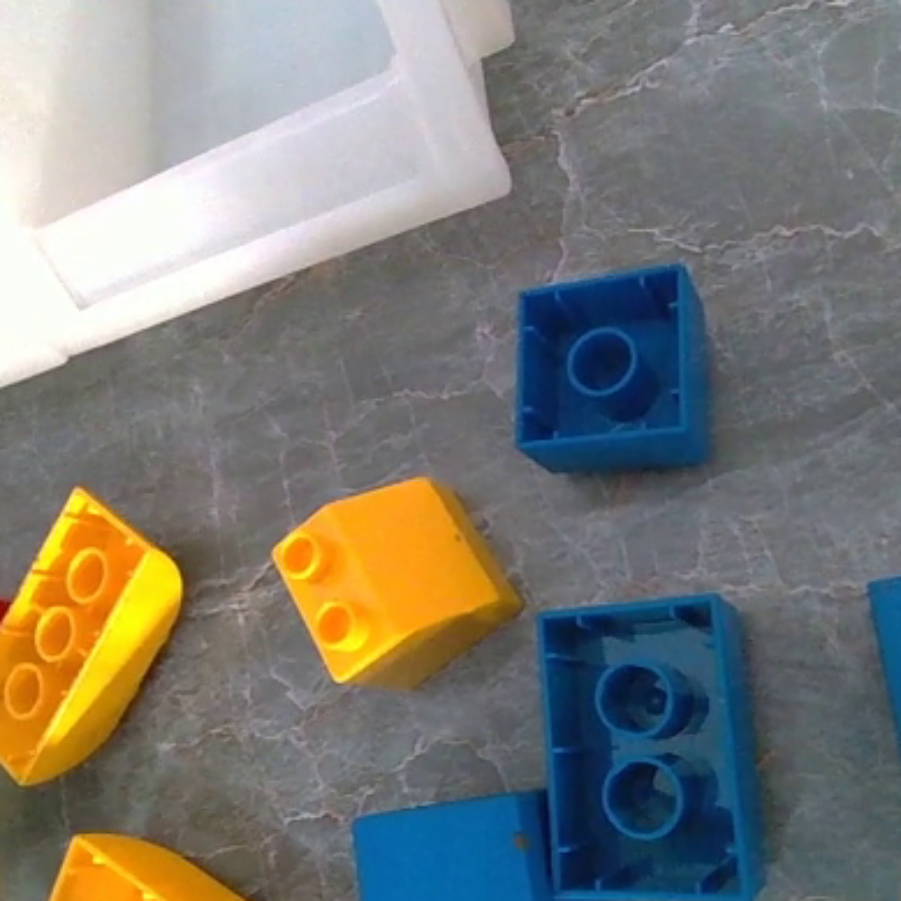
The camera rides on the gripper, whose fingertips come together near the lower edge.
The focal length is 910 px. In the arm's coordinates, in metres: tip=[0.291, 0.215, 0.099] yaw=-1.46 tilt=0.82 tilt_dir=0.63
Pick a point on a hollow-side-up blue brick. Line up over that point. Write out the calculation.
Hollow-side-up blue brick: at (649, 749)
Where the gripper would land: (631, 831)
Offset right in the image ≈ 0.001 m
Offset up in the image ≈ 0.013 m
Image right, in the arm's axes = (cos(yaw), sin(yaw)) = (cos(-1.46), sin(-1.46)) = (0.111, -0.994)
Image up, in the arm's axes = (-sin(yaw), cos(yaw)) = (0.994, 0.111)
Move = offset right × image right + offset up × image up = 0.001 × (0.111, -0.994) + 0.013 × (0.994, 0.111) = (0.013, 0.000) m
Goal = tip + move = (0.291, 0.215) + (0.013, 0.000) = (0.304, 0.215) m
Distance to move = √(0.013² + 0.000²) = 0.013 m
Lined up before the move (within 0.02 m)? 0.013 < 0.02, so yes
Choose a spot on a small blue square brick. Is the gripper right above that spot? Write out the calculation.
Small blue square brick: at (610, 369)
Where the gripper would land: (631, 831)
Offset right in the image ≈ -0.001 m
Offset up in the image ≈ 0.083 m
Image right, in the arm's axes = (cos(yaw), sin(yaw)) = (cos(-1.46), sin(-1.46)) = (0.111, -0.994)
Image up, in the arm's axes = (-sin(yaw), cos(yaw)) = (0.994, 0.111)
Move = offset right × image right + offset up × image up = -0.001 × (0.111, -0.994) + 0.083 × (0.994, 0.111) = (0.082, 0.010) m
Goal = tip + move = (0.291, 0.215) + (0.082, 0.010) = (0.373, 0.225) m
Distance to move = √(0.082² + 0.010²) = 0.083 m
Lined up (within 0.02 m)? 0.083 ≥ 0.02, so no
